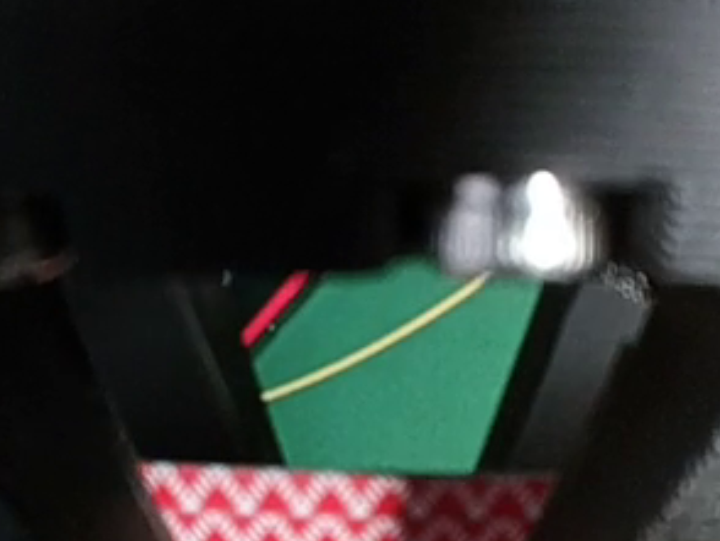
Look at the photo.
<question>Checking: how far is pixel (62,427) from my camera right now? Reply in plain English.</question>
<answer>Somewhere near 4.3 cm.</answer>
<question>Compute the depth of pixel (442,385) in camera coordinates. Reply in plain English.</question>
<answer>It's about 18.6 cm away.</answer>
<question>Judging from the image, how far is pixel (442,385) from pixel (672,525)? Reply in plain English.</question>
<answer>It's about 15.1 cm.</answer>
